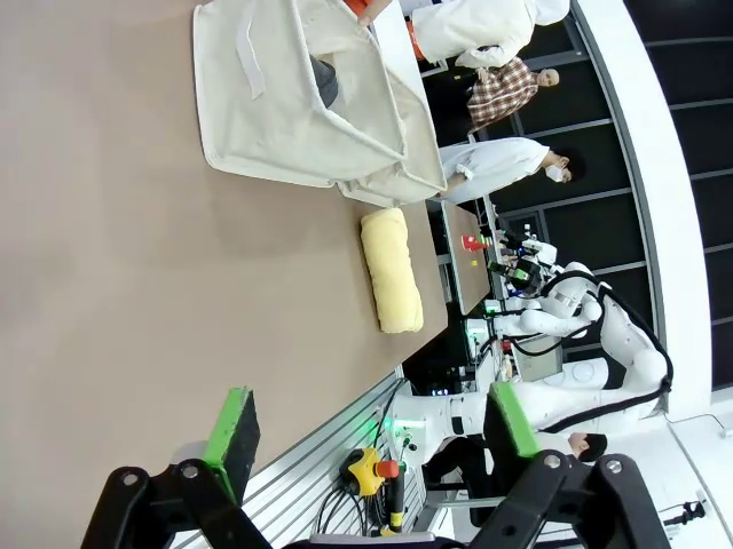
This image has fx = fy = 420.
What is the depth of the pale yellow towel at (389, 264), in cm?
70.2
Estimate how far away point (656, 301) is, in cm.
333.3
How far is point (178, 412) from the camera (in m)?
0.309
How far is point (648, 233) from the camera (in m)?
3.336
